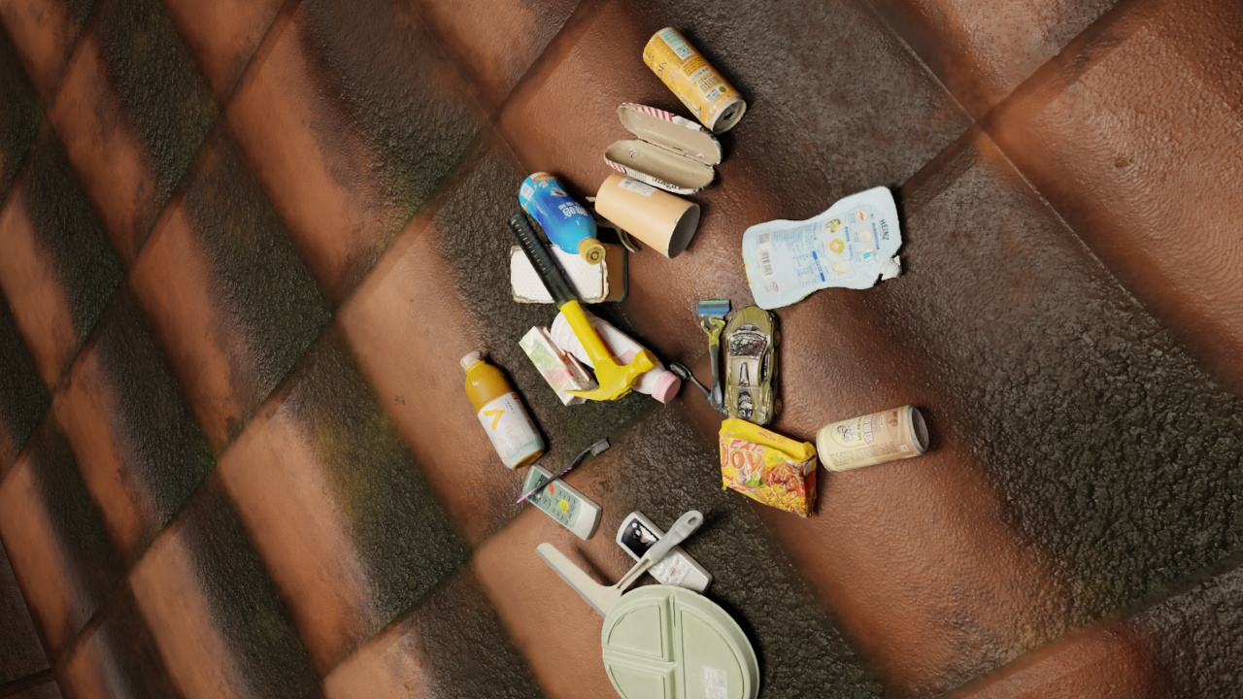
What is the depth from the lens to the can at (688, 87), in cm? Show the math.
Edge pixels: (651, 36), (736, 124)
True size parallel to the image plane ~ 15.5 cm
Size in pixels = sqrt((736 - 651)**2 + (124 - 36)**2) = 122 px
Focal length ~ 890 px
Depth = focal length * true size / size in pixels = 890 * 15.5 / 122 = 113.1 cm
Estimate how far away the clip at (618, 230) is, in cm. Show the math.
Edge pixels: (584, 197), (635, 252)
True size parallel to the image plane ~ 10.3 cm
Size in pixels = sqrt((635 - 584)**2 + (252 - 197)**2) = 75 px
Depth = focal length * true size / size in pixels = 890 * 10.3 / 75 = 122.2 cm
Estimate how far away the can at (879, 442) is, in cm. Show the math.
Edge pixels: (817, 452), (926, 427)
True size parallel to the image plane ~ 13.1 cm
Size in pixels = sqrt((926 - 817)**2 + (452 - 427)**2) = 112 px
Depth = focal length * true size / size in pixels = 890 * 13.1 / 112 = 104.1 cm
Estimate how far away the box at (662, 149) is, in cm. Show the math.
Edge pixels: (609, 145), (713, 181)
True size parallel to the image plane ~ 14.2 cm
Size in pixels = sqrt((713 - 609)**2 + (181 - 145)**2) = 110 px
Depth = focal length * true size / size in pixels = 890 * 14.2 / 110 = 114.9 cm
